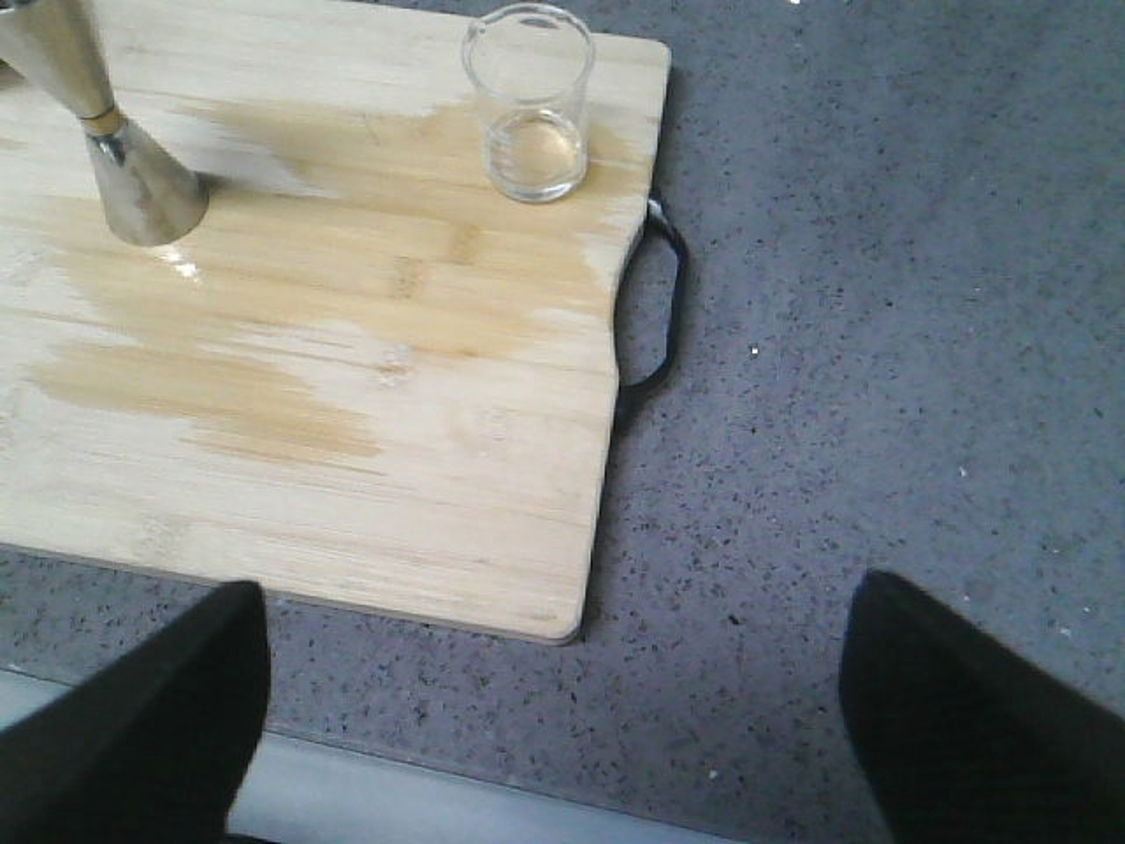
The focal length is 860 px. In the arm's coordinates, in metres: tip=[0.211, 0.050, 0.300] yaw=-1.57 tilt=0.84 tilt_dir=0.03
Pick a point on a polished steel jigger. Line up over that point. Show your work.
Polished steel jigger: at (153, 201)
Where the gripper would land: (597, 764)
Gap right in the picture ≈ -0.163 m
Gap up in the picture ≈ 0.206 m
Picture right, in the arm's axes = (cos(yaw), sin(yaw)) = (cos(-1.57), sin(-1.57)) = (0.001, -1.000)
Picture up, in the arm's axes = (-sin(yaw), cos(yaw)) = (1.000, 0.001)
Move = gap right * picture right + gap up * picture up = -0.163 * (0.001, -1.000) + 0.206 * (1.000, 0.001) = (0.206, 0.163) m
Goal = tip + move = (0.211, 0.050) + (0.206, 0.163) = (0.417, 0.213) m
Length of the move = sqrt(0.206^2 + 0.163^2) = 0.263 m
Lined up already (within 0.02 m)? 0.263 >= 0.02, so no
